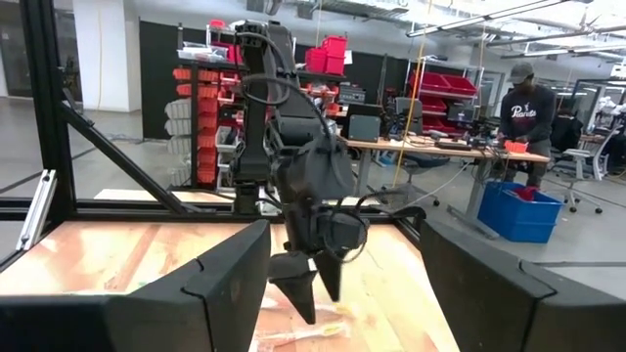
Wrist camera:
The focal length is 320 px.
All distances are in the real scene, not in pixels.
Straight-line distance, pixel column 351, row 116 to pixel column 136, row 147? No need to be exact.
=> 2.9 m.
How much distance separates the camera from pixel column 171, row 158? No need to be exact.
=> 2.9 m.
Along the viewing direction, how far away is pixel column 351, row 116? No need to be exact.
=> 2.3 m.
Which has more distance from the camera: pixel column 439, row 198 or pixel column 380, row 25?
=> Pixel column 380, row 25.
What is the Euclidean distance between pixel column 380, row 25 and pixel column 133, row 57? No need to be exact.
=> 3.7 m.
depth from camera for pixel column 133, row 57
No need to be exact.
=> 4.5 m.
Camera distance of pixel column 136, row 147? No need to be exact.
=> 3.9 m.
